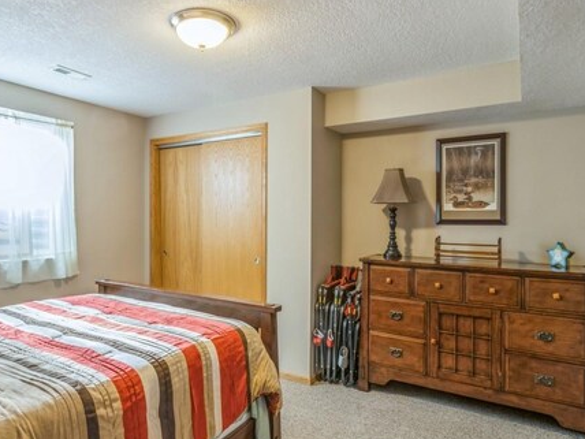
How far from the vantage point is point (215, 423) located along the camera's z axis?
5.51ft

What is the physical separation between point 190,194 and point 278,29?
83.0 inches

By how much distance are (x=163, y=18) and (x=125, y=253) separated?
2539mm

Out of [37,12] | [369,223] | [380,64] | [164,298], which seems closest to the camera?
[37,12]

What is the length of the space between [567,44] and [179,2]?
1.84m

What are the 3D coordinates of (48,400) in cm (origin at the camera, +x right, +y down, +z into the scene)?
(-72, 54, 116)

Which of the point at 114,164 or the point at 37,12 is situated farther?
the point at 114,164

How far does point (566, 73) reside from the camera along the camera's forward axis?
99.2 inches

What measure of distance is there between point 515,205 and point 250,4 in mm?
2439

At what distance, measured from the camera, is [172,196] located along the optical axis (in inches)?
166

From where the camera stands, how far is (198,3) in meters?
2.09

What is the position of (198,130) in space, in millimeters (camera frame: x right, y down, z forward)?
(-906, -843, 3977)

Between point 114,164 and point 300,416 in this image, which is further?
point 114,164

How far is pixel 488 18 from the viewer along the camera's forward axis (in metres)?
2.36

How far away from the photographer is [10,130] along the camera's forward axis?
3.09m

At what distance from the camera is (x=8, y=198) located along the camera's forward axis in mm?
3053

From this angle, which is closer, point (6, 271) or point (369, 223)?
point (6, 271)

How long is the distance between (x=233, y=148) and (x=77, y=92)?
140 cm

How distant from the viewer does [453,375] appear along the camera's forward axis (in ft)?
9.80

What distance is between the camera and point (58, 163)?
3.43m

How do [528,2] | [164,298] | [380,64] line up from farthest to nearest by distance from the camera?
[380,64] → [164,298] → [528,2]

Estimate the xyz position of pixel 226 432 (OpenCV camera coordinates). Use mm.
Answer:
(-300, 953, 1817)

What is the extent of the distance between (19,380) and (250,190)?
105 inches
